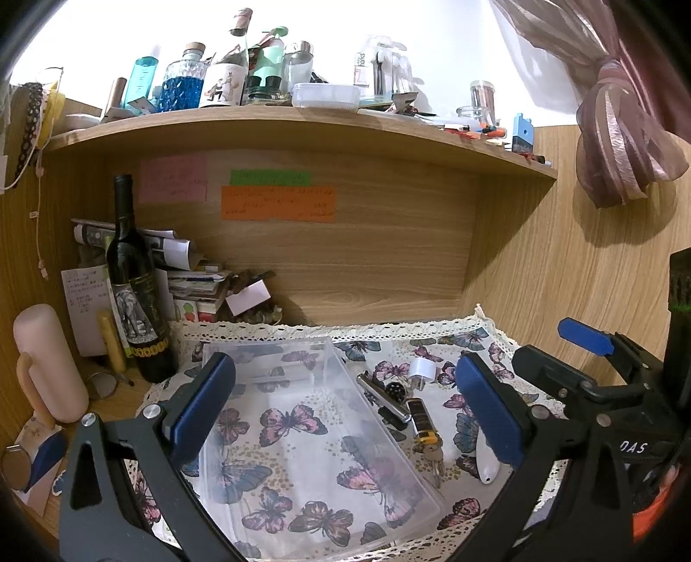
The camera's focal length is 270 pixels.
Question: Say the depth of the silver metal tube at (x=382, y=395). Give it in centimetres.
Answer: 32.5 cm

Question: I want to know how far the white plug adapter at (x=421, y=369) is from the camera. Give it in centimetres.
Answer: 35.8 cm

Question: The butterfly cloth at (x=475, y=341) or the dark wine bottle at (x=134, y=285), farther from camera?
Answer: the butterfly cloth

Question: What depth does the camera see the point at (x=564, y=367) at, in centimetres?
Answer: 9.5 cm

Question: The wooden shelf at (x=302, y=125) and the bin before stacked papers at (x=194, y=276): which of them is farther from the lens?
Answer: the bin before stacked papers

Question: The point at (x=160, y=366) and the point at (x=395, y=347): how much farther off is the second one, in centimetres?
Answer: 15.8 cm

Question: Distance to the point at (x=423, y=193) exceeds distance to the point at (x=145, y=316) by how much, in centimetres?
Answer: 22.4 cm

